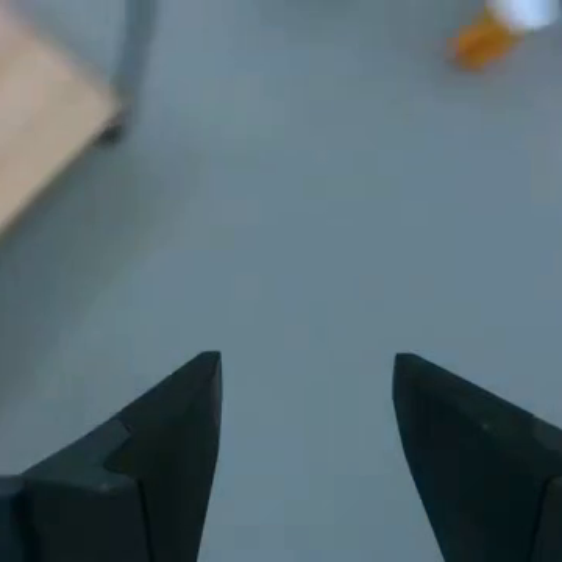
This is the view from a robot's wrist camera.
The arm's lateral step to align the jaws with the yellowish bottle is 18.8 cm right.
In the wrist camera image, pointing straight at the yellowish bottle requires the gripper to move up.
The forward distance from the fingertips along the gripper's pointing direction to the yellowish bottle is 33.9 cm.
